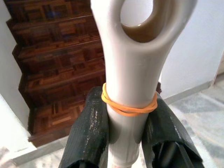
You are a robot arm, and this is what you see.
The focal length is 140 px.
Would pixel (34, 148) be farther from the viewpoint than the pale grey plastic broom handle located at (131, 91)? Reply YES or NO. YES
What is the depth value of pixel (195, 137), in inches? 35.0 inches
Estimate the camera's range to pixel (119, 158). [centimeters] 8.7 centimeters
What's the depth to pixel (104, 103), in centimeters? 7.2 centimeters
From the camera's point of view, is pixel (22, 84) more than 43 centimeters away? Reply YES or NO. YES
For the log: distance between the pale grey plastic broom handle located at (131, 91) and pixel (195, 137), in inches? 40.4 inches
